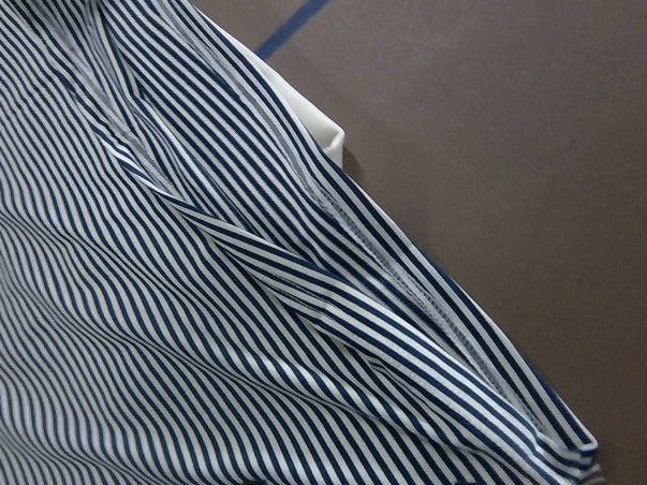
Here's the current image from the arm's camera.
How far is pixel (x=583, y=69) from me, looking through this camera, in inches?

9.1 in.

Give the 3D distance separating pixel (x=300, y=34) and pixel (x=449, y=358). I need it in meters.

0.195 m.

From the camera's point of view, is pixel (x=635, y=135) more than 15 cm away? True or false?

True.

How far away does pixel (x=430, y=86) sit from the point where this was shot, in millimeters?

255 mm.

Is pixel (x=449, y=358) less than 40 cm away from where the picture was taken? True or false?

True.

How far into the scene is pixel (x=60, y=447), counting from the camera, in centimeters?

29.9 cm.

